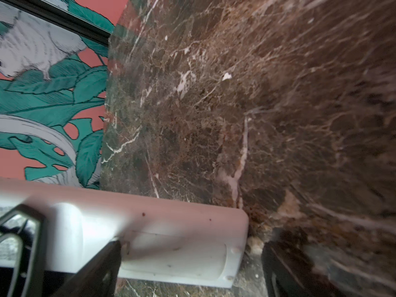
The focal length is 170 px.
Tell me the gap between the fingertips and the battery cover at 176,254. 1.0 centimetres
